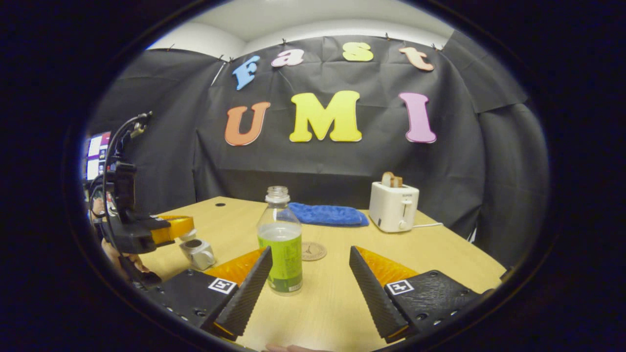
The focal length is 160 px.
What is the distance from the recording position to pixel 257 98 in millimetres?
837

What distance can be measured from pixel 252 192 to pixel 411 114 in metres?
0.951

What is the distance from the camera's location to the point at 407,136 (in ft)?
1.936

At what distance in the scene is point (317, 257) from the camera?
31.9cm

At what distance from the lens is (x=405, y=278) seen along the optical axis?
0.213 feet

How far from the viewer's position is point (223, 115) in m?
0.907

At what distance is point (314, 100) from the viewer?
0.737m

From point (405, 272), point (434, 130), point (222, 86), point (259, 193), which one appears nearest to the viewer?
point (405, 272)

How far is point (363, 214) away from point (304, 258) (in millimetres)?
367

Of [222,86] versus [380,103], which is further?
[222,86]

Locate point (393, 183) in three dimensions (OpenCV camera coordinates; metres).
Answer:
(0.281, 0.012, 0.507)

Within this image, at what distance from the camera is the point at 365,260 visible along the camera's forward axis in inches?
4.24

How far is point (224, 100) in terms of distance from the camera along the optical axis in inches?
36.06

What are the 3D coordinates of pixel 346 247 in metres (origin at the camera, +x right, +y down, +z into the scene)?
(0.083, 0.201, 0.374)

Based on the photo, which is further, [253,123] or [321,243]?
[253,123]

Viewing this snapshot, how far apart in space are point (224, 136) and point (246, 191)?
0.468m

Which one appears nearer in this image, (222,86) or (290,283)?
(290,283)

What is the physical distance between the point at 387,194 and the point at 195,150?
1.306 meters

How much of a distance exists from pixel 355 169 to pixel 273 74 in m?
0.902

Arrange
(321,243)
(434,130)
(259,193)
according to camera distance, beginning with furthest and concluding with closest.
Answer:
1. (259,193)
2. (434,130)
3. (321,243)

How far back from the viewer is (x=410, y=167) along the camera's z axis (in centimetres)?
61.7

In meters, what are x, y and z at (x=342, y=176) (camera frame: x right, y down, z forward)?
(0.126, -0.020, 0.702)

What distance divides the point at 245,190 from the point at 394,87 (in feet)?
3.473
